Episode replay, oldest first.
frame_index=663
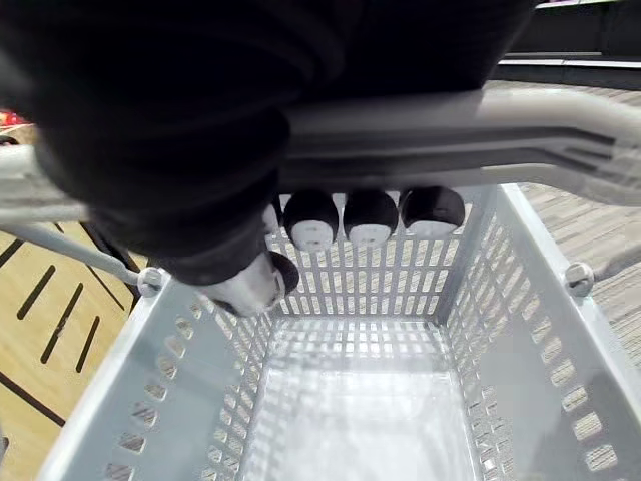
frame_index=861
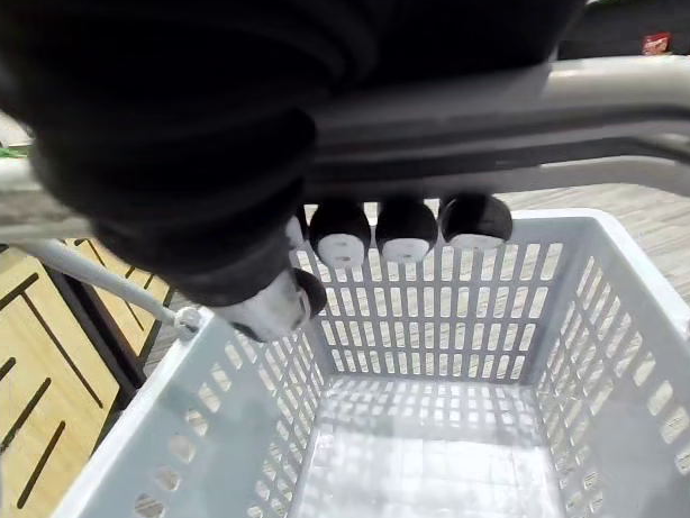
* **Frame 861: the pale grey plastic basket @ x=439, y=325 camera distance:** 322mm
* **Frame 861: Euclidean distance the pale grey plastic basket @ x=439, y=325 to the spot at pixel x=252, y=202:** 296mm
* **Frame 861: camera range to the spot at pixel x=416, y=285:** 304mm
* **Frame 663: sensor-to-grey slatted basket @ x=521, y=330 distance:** 191mm
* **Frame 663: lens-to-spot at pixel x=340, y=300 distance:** 365mm
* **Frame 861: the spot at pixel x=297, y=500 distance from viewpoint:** 292mm
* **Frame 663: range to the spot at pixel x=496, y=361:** 230mm
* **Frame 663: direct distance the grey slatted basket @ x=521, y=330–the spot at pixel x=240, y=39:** 220mm
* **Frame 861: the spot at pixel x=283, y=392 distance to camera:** 294mm
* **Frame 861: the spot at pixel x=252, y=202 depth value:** 55mm
